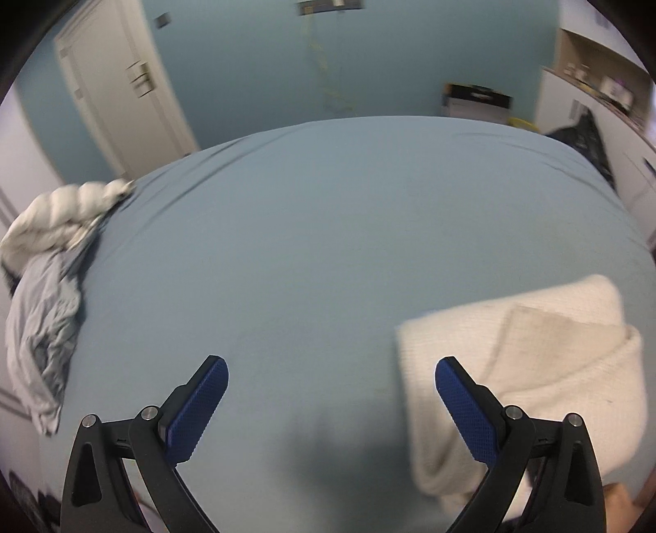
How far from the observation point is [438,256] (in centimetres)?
33.8

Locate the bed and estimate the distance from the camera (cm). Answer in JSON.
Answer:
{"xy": [328, 230], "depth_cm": 39.2}

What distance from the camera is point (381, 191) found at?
428 millimetres

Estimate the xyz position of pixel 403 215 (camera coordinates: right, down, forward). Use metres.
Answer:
(0.119, -0.108, 0.390)

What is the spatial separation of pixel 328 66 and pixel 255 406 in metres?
1.77

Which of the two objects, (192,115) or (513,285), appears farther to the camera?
(192,115)

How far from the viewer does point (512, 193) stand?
39.7 cm

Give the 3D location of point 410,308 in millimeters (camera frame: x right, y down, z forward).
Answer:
(99, 34, 300)

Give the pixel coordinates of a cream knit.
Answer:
(529, 377)

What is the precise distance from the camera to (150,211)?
0.53 metres

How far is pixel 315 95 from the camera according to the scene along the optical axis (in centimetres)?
134.7

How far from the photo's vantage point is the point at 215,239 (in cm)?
42.3

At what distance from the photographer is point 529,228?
346mm

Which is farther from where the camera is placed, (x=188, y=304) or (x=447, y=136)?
(x=447, y=136)

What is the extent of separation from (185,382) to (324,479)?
0.727 ft

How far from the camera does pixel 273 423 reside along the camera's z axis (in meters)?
0.25

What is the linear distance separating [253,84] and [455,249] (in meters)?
1.70

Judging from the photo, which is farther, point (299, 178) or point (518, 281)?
point (299, 178)

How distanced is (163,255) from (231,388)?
316 millimetres
